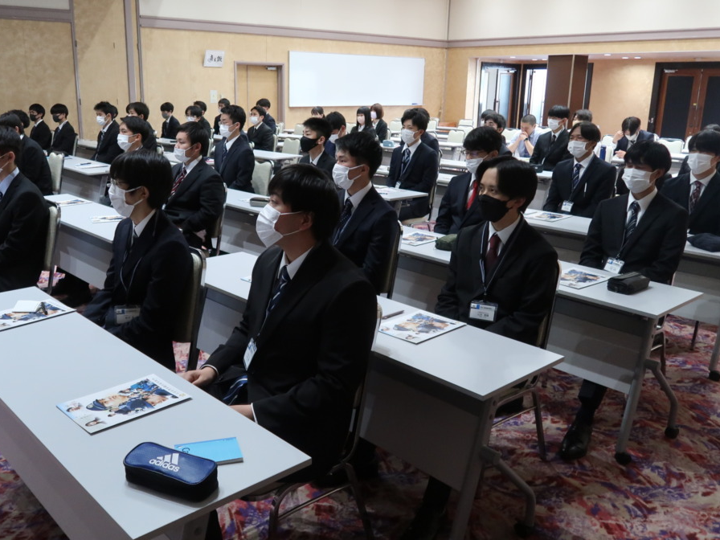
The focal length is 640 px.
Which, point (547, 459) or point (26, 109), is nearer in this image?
point (547, 459)

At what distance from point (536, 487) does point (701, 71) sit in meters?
14.1

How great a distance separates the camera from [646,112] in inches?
602

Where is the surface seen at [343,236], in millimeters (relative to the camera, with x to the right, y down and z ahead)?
(-89, -176, 3351)

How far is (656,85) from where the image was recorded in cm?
1508

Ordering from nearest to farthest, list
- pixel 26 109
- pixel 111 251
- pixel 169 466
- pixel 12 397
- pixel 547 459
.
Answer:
1. pixel 169 466
2. pixel 12 397
3. pixel 547 459
4. pixel 111 251
5. pixel 26 109

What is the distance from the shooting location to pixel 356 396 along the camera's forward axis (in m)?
2.07

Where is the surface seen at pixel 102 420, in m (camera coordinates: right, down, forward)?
(-0.69, 0.41, 1.67)

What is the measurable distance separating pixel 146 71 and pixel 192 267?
1067 centimetres

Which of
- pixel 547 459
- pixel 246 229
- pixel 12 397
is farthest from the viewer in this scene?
pixel 246 229

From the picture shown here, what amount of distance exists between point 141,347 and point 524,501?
1731 millimetres

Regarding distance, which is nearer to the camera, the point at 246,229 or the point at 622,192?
the point at 246,229

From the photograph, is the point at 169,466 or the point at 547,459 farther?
the point at 547,459

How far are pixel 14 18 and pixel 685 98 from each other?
1373 cm

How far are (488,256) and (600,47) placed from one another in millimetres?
13265

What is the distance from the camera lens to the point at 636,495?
2.84m

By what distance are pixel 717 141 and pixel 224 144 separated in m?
4.57

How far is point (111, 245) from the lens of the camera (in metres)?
4.00

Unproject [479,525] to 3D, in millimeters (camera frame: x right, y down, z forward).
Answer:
(473, 1021, 2574)

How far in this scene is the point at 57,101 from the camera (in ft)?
36.3

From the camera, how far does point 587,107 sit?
1609 cm

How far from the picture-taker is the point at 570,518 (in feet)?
8.69

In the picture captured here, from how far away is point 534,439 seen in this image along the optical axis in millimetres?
3286
